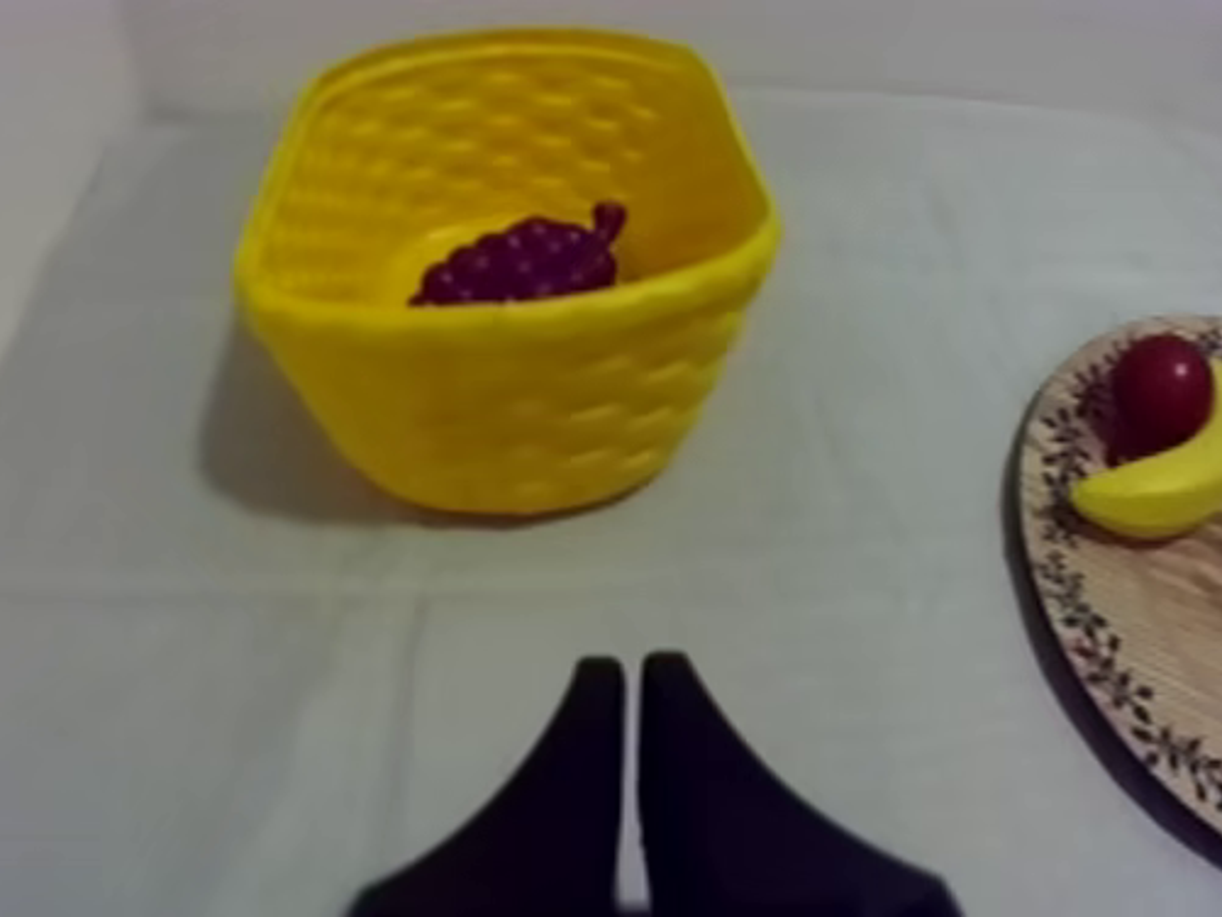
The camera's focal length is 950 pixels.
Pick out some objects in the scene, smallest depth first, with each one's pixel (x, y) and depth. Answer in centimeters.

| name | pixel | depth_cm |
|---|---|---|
| dark red toy fruit | [1162, 386] | 35.9 |
| dark red toy fruit | [532, 259] | 40.0 |
| yellow basket | [396, 157] | 45.8 |

